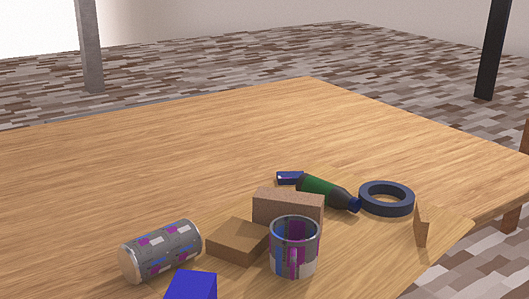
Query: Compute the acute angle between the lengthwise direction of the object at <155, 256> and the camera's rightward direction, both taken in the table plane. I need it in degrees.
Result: 43
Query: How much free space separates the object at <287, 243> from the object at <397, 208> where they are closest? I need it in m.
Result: 0.19
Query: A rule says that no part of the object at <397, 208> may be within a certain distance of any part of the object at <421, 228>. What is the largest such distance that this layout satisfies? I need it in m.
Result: 0.03
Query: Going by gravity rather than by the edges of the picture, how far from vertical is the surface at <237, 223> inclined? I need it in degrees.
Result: 90
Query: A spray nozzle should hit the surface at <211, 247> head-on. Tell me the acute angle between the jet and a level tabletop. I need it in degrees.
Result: 0
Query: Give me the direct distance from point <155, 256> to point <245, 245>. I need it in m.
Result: 0.15
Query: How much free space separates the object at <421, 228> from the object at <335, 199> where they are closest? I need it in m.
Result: 0.10
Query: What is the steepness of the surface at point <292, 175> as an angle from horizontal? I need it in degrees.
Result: 1
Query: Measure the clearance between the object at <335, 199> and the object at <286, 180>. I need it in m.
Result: 0.02
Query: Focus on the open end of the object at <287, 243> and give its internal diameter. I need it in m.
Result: 0.07
